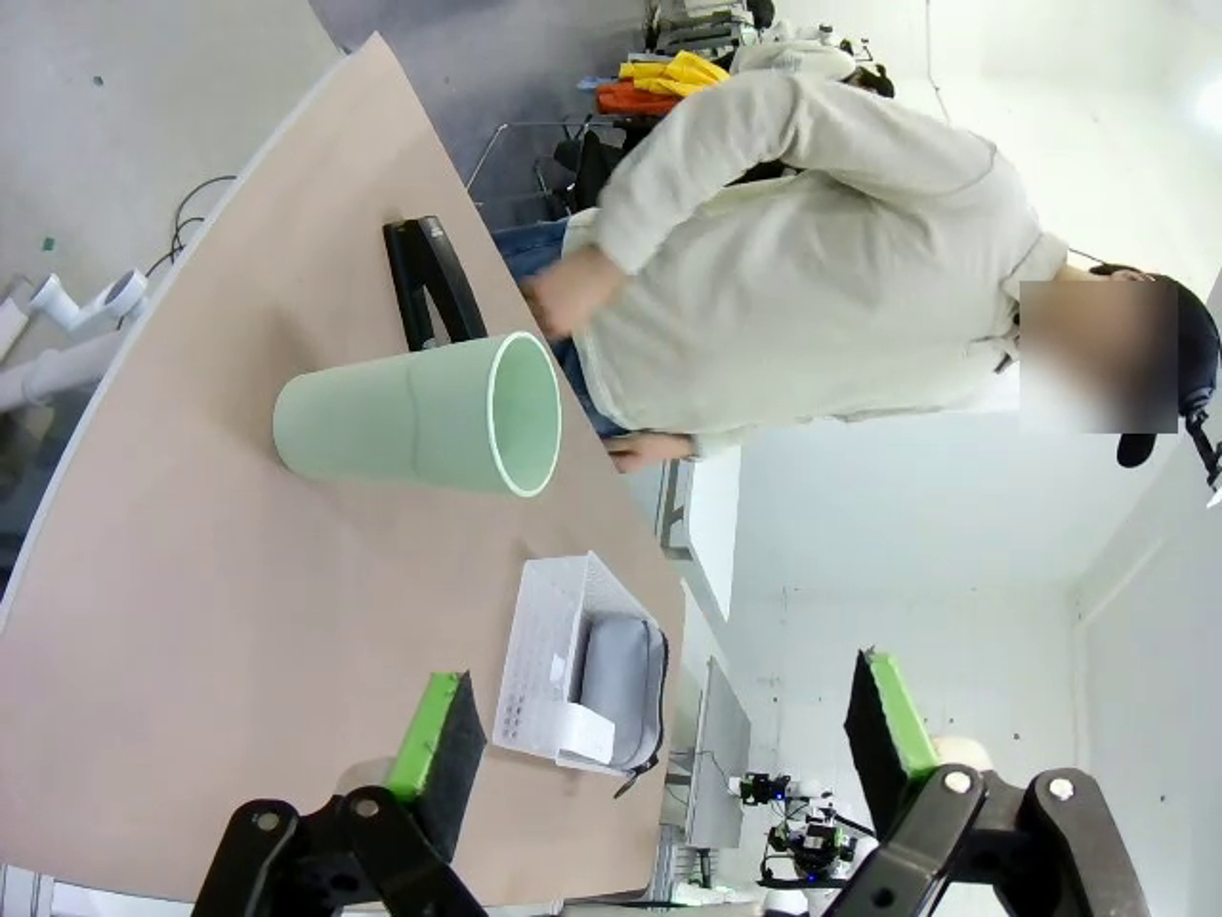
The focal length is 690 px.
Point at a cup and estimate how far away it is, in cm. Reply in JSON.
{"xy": [421, 417], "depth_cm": 33.5}
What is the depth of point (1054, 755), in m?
3.149
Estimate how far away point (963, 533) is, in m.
3.461
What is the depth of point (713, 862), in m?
2.497
